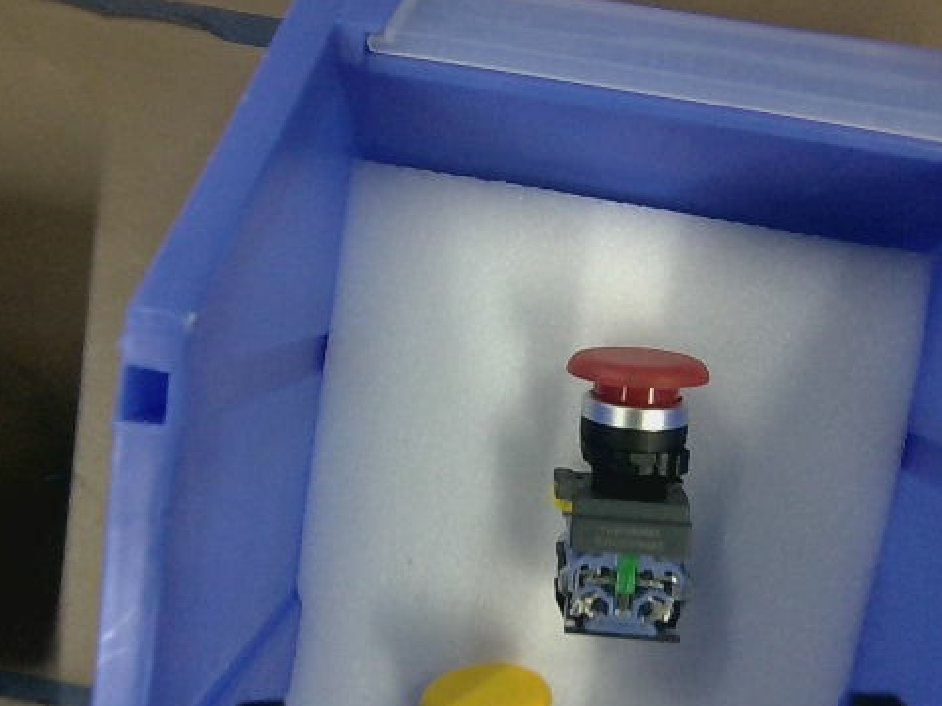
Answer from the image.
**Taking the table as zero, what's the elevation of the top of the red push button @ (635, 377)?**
6.2 cm

